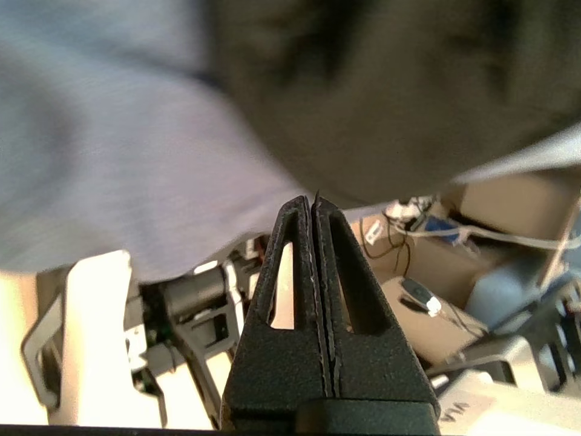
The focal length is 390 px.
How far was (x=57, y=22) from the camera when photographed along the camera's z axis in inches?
5.45

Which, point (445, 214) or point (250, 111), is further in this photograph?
point (445, 214)

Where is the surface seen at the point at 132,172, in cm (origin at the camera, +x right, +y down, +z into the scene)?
(-7.0, -2.0, 17.2)

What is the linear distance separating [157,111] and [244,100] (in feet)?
0.145

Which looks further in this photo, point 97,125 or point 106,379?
point 106,379

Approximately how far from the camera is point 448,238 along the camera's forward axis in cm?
165.0

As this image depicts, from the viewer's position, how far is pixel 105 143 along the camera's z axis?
0.148 m

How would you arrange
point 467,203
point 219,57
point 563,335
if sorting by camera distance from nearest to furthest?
point 219,57 < point 563,335 < point 467,203

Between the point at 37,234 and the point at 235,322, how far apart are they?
0.631m

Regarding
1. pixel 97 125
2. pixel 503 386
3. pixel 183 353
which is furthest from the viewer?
pixel 183 353

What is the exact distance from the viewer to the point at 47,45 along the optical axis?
12.5 cm

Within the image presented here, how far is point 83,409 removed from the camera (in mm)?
580

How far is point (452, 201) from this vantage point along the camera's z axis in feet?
5.294

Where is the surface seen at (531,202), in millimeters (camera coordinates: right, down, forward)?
(815, -52, 1361)

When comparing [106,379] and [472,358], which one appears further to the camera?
[106,379]

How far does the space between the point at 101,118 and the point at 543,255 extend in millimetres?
1581

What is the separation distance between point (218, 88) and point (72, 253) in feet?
0.371

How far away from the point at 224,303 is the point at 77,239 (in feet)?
2.024

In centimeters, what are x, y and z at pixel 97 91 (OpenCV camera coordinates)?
(-6.9, -4.5, 13.8)

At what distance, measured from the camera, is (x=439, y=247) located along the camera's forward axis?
1.599 metres

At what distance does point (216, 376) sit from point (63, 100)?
26.99 inches

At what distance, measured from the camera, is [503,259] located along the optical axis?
1518 mm

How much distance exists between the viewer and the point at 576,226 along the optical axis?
128.4 cm
